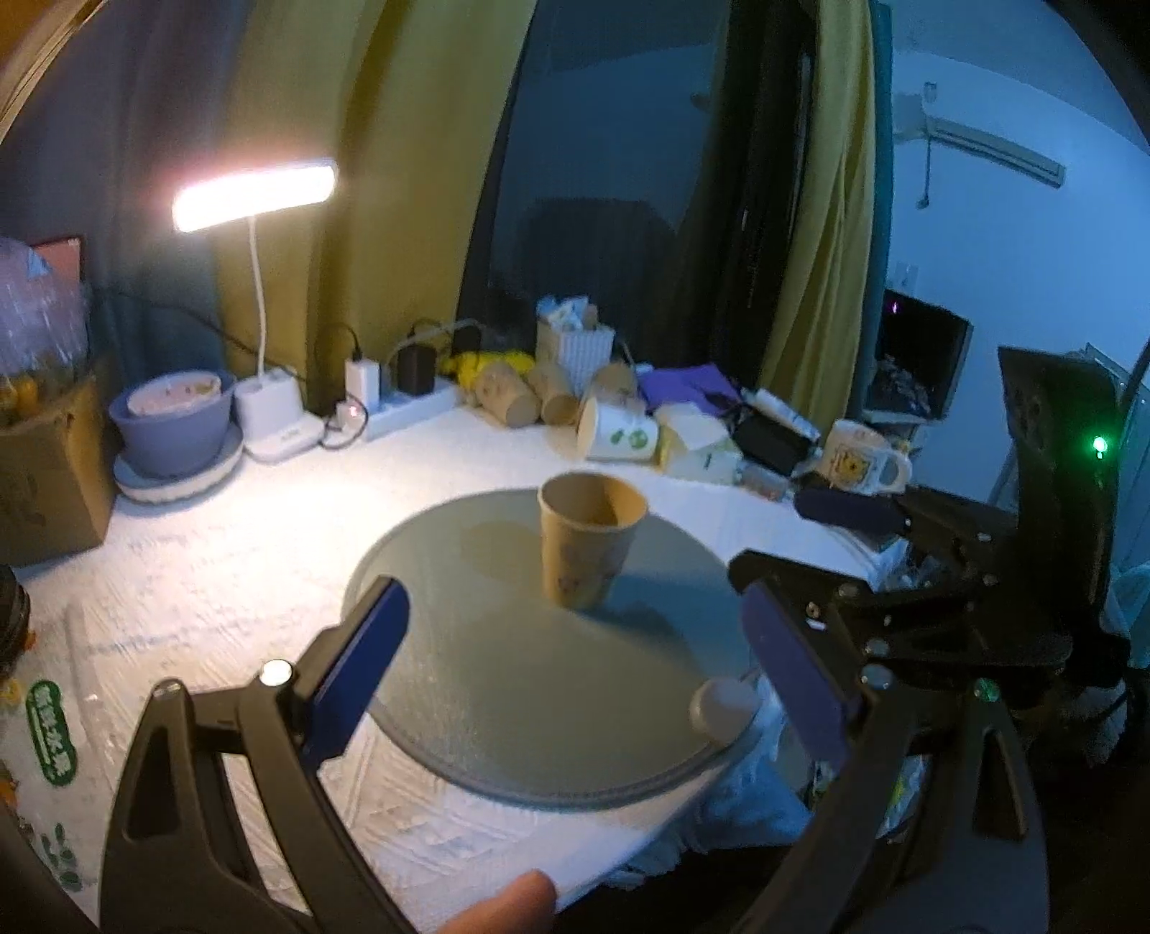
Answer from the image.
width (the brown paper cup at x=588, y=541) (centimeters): 6.2
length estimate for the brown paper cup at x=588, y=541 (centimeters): 10.0
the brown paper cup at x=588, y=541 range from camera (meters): 0.268
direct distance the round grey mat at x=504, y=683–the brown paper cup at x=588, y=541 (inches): 4.1
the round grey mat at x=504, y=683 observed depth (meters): 0.246
